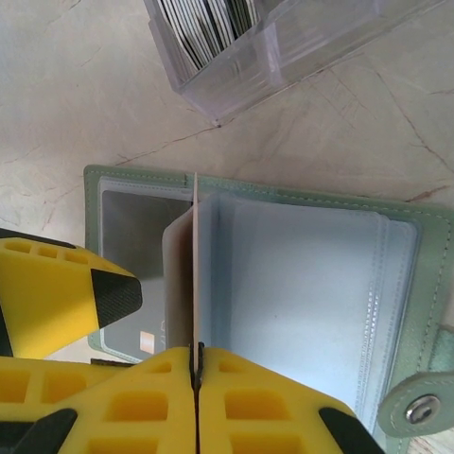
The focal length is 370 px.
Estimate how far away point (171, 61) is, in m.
0.104
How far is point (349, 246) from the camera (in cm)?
13.3
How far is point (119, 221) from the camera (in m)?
0.195
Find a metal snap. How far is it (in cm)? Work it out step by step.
Pixel: (423, 410)
Opposite edges: (407, 420), (439, 399)
Apparent size = sqrt((439 - 407)**2 + (420 - 399)**2) = 38 px
Physical size ~ 1.1 cm
Distance = focal length * physical size / apparent size = 370 * 1.1 / 38 = 10.7 cm
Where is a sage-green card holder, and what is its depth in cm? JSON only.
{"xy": [323, 288], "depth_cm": 14.1}
